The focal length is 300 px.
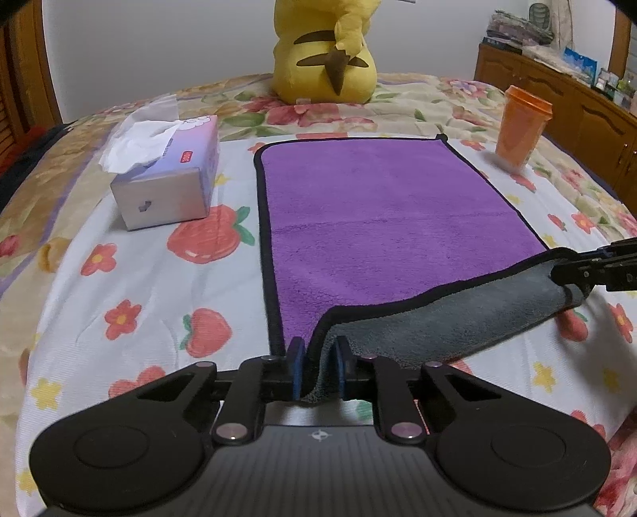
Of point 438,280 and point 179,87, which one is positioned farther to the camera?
point 179,87

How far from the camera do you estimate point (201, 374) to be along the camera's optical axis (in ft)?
0.278

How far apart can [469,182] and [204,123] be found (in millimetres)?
329

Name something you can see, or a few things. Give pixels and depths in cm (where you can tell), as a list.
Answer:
- yellow plush toy (327, 52): 46.6 cm
- purple towel (378, 207): 27.5 cm
- tissue box (171, 175): 21.9 cm
- wooden dresser (565, 96)

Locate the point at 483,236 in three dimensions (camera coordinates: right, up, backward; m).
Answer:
(0.158, 0.039, -0.259)

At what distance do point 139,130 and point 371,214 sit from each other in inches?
10.28

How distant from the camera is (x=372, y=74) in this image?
21.07 inches

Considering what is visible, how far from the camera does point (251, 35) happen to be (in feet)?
3.548

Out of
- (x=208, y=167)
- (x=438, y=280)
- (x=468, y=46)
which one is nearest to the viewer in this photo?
(x=438, y=280)

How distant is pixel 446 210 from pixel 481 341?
15.6 centimetres

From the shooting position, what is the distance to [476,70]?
4.531 ft

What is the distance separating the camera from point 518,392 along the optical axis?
157mm

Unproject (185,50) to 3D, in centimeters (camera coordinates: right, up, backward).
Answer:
(-68.4, 113.0, -104.4)

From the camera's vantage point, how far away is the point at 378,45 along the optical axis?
1.251 metres

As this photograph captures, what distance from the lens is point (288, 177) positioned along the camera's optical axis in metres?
0.305

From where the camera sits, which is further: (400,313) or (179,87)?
(179,87)

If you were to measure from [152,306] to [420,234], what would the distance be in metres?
0.227

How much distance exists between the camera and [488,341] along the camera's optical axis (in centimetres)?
17.6
